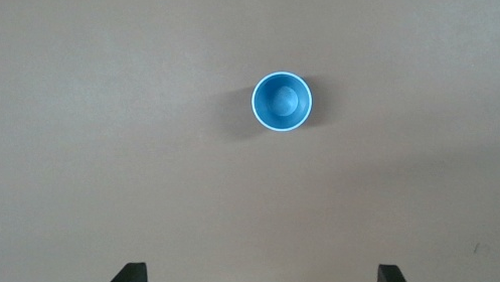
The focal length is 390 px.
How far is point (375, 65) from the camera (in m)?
0.614
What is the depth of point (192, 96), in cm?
61.1
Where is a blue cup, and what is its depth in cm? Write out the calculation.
Pixel: (282, 100)
Endpoints: (261, 80), (303, 122)
Apparent size = sqrt((303 - 261)**2 + (122 - 80)**2) = 59 px
Actual size ~ 8.6 cm
Distance = focal length * actual size / apparent size = 390 * 8.6 / 59 = 56.8 cm
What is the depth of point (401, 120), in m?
0.624
